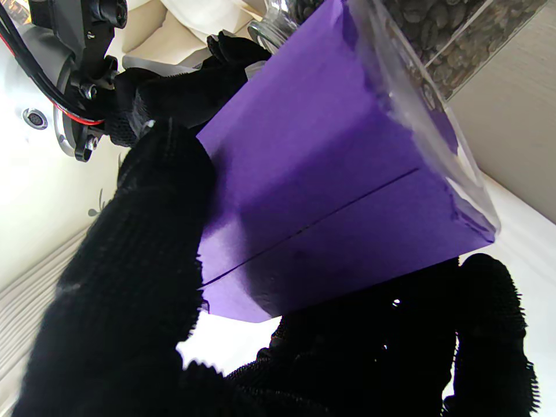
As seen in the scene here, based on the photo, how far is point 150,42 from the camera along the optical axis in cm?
97.5

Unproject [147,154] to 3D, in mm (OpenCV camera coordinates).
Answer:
(-31, -13, 77)

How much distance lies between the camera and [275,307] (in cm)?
11.7

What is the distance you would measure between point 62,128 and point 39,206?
761 mm

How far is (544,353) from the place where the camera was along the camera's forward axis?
33.3 cm

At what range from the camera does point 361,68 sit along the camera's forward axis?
0.062 metres

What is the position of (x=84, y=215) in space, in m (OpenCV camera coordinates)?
(-0.440, 0.016, 0.754)

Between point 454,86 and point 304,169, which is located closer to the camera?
point 304,169

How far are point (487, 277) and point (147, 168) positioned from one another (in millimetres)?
111

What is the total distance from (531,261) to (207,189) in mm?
440

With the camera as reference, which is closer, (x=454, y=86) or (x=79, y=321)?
(x=79, y=321)

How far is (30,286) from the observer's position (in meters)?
0.704

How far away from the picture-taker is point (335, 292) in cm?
10.3

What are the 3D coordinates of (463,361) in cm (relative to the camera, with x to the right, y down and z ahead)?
(6.2, 5.1, 10.0)

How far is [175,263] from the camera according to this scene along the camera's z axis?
66mm

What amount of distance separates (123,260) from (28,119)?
19.5cm

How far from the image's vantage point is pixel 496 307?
99 mm

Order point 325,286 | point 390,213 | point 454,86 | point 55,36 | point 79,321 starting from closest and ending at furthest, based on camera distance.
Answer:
1. point 79,321
2. point 390,213
3. point 325,286
4. point 454,86
5. point 55,36

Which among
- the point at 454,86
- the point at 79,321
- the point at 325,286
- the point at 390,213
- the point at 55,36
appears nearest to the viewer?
the point at 79,321

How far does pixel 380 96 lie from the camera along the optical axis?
6.0cm

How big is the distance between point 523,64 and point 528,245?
0.806 feet

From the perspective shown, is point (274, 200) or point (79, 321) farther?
point (274, 200)

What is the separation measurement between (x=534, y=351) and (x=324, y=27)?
1.456 ft
